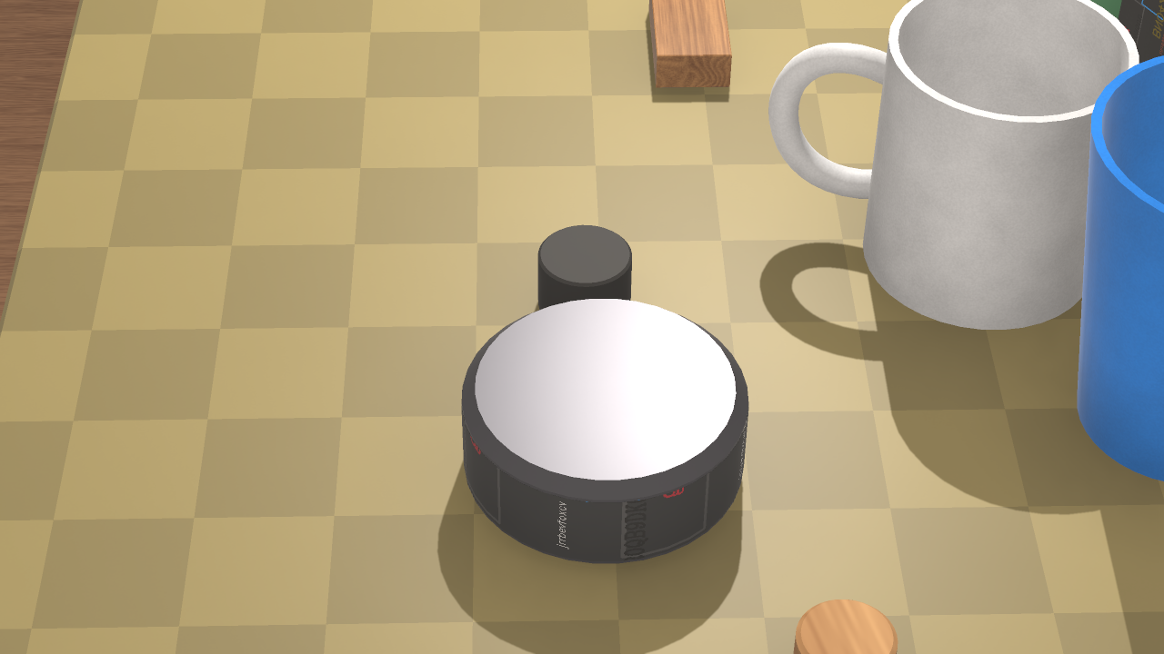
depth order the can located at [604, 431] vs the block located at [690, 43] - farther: The block
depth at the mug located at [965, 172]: 680mm
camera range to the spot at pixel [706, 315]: 724mm
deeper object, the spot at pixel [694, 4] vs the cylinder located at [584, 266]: The spot at pixel [694, 4]
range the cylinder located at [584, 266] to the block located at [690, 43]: 140mm
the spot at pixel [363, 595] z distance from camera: 635mm
